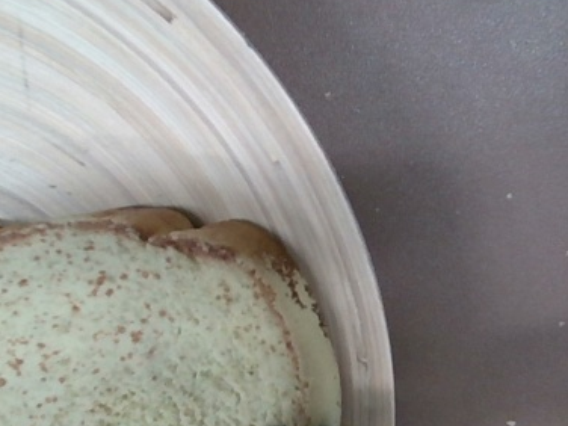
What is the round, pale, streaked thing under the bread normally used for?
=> It is normally used for holding or serving food.
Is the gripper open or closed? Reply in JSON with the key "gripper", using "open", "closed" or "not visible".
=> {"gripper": "not visible"}
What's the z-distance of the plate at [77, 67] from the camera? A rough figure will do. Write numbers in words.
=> seven inches
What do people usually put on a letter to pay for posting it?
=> A postage stamp
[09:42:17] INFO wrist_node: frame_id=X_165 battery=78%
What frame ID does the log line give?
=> X_165
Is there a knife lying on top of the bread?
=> No, there isn't.
